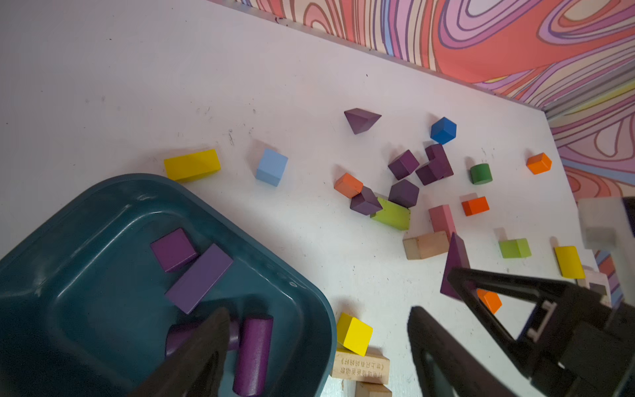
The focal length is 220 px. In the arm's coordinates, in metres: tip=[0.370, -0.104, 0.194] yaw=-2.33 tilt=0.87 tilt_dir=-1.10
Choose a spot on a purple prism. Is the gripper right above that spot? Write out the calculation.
Purple prism: at (362, 120)
Spot straight below the gripper: (261, 294)
Error right in the picture: about 0.128 m
Error up in the picture: about 0.226 m
Picture right, in the arm's axes = (cos(yaw), sin(yaw)) = (cos(-2.33), sin(-2.33)) = (-0.688, -0.725)
Picture up, in the arm's axes = (-sin(yaw), cos(yaw)) = (0.725, -0.688)
Move = error right * picture right + error up * picture up = 0.128 * (-0.688, -0.725) + 0.226 * (0.725, -0.688) = (0.076, -0.248) m
New position = tip + move = (0.370, -0.104) + (0.076, -0.248) = (0.446, -0.352) m
Length of the move = sqrt(0.076^2 + (-0.248)^2) = 0.259 m
Lined up (within 0.02 m)? 0.259 >= 0.02, so no
